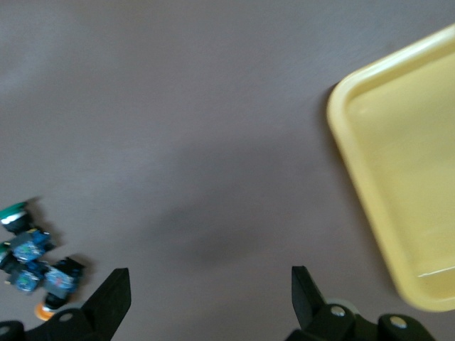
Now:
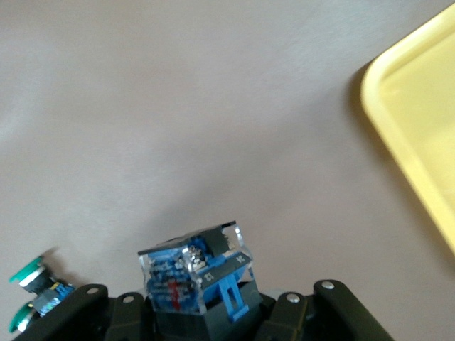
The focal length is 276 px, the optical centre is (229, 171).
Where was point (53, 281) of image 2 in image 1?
[31, 227]
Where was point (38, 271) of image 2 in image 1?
[19, 214]
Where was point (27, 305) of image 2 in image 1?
[4, 243]
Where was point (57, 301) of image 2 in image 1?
[32, 244]
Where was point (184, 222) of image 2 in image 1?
[157, 194]
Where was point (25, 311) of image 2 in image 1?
[2, 248]
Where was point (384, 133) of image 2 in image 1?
[343, 145]
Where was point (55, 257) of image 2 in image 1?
[37, 205]
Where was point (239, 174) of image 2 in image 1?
[213, 159]
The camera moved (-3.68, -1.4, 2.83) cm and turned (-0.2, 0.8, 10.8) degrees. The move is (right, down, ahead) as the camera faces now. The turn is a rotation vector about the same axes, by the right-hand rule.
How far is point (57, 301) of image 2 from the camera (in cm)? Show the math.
Same point in image 1: (32, 244)
Lens distortion: small
Corrected for the turn = (32, 244) rotated by (0.2, -0.8, -10.8) degrees = (44, 280)
Disparity in y = 280 - 301 = -21 px
Pixels from centre = 280 - 171 = 109 px
Depth = (focal length * move down - pixels from centre * move ahead) / disparity = (276 * (-1.4) - 109 * 2.83) / (-21) = (-386.4 - 308.47) / (-21) = -694.87 / (-21) = 33.1 cm
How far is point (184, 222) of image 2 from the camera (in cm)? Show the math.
Same point in image 1: (157, 194)
Lens distortion: small
Corrected for the turn = (157, 194) rotated by (0.2, -0.8, -10.8) degrees = (158, 207)
Disparity in x = 158 - 184 = -26 px
Pixels from centre = 158 - 229 = -71 px
Depth = (focal length * move right - pixels from centre * move ahead) / disparity = (276 * (-3.68) - (-71) * 2.83) / (-26) = (-1015.68 - (-200.93)) / (-26) = -814.75 / (-26) = 31.3 cm
